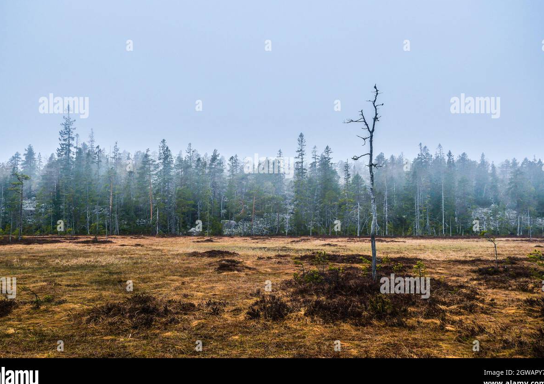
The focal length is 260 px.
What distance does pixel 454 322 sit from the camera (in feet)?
24.2

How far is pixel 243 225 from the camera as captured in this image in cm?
5869

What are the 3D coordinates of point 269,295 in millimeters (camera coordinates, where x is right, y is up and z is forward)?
(-81, -3958, 10125)

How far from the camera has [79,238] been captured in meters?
41.4

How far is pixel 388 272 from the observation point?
13721mm

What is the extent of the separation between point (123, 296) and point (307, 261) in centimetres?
1253

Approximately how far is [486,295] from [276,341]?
9.14m

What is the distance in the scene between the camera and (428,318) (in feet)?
25.4

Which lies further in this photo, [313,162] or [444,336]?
[313,162]

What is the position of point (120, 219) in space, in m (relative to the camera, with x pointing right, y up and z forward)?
(-35.08, -6.32, 60.63)

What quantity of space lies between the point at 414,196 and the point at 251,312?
71544mm

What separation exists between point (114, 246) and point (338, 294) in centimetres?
2847

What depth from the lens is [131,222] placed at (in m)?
59.8

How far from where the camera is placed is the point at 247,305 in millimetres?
8997

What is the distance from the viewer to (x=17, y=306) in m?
8.50

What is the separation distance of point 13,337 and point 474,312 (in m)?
12.5

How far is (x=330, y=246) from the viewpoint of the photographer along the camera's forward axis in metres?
31.7

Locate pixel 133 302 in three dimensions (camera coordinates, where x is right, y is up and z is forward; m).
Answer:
(-4.50, -3.60, 8.55)

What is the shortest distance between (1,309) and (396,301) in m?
12.5
